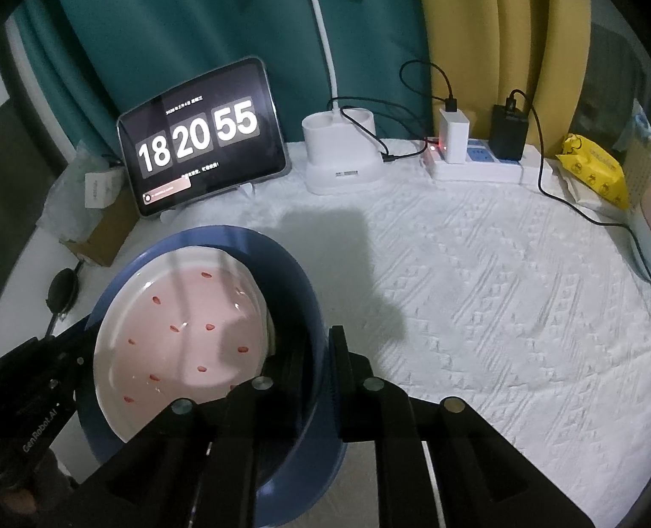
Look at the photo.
**Please report the distance between the lens and the plate at pixel (183, 335). (in millimeters) A rough figure will do.**
163 mm.

**Is the surface at (461, 161) less than 500 mm away from where the picture was taken? Write 1 for yes and 0 for no.**
1

**Quick check: how far is the plate at pixel (183, 335) from the white textured cloth at pixel (490, 292) in millimeters? A rough figure will do.**
254 mm.

